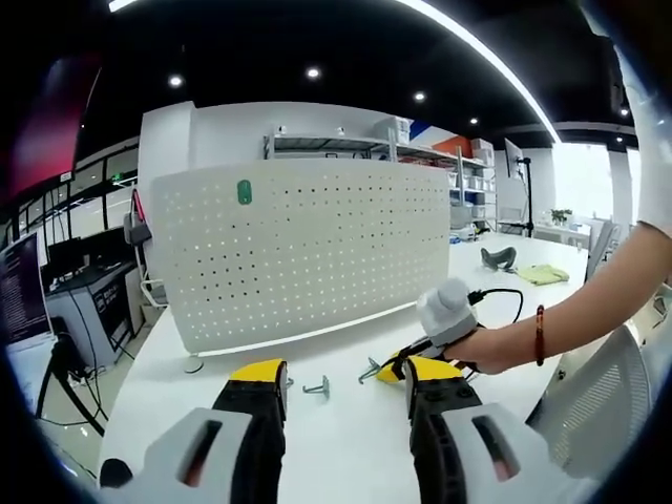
Q1. From where this photo was taken, how far away is the spot at (501, 183)? Measure in feet.
A1. approximately 13.6 ft

Q2. What is the distance between the camera and the spot at (459, 177)? Measure in feet.
A2. approximately 10.6 ft

Q3. Measure how far the spot at (361, 366) and the spot at (279, 333) are from each other. Measure in feet.
A3. approximately 0.6 ft

